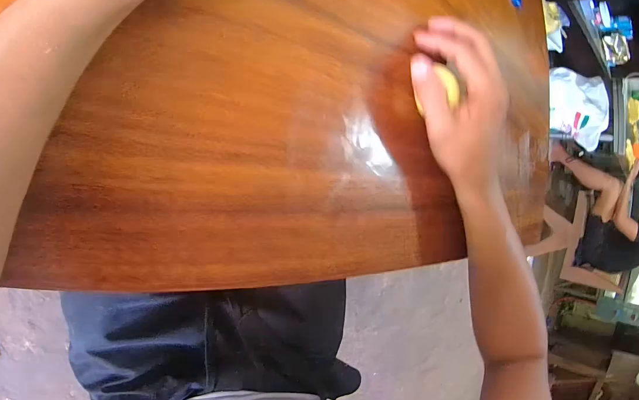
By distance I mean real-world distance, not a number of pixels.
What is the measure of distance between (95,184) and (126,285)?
0.06m

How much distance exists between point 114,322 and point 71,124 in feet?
0.82

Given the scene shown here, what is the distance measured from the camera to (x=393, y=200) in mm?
285

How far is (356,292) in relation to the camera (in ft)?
4.20

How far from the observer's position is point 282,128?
21.9 centimetres

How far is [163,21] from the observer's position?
0.16 meters

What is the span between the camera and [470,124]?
0.870 ft

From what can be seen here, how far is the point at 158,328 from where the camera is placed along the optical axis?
1.126ft

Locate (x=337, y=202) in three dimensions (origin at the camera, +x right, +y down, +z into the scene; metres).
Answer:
(0.012, 0.002, 0.250)

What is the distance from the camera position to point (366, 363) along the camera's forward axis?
139.7 cm

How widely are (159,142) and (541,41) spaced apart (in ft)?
2.06

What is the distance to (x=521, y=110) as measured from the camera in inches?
17.39

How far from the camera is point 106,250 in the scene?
0.16m

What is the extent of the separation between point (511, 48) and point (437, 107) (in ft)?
0.86

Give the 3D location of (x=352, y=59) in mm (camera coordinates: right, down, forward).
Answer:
(26, -101, 248)

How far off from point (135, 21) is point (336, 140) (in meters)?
0.15

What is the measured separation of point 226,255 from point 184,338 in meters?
0.21

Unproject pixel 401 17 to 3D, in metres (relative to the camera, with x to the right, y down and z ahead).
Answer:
(0.074, -0.152, 0.274)
